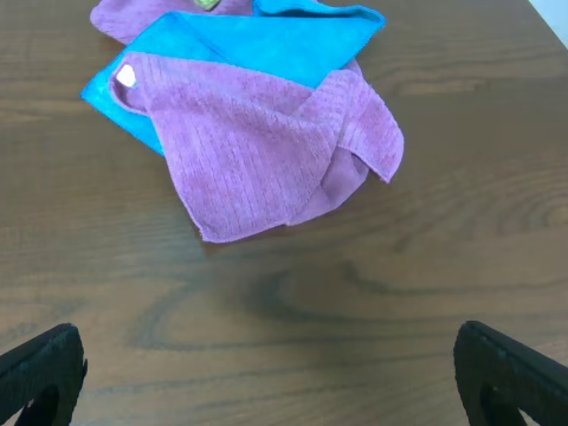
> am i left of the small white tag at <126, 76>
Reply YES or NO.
NO
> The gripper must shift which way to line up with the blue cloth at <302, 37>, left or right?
It's right for the blue cloth at <302, 37>.
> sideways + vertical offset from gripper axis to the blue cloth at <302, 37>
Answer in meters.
It's 0.037 m right and 0.071 m up.
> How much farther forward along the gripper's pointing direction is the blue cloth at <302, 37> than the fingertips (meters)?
0.353 m forward.
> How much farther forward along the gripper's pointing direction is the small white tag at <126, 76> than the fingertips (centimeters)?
31.3 cm more.
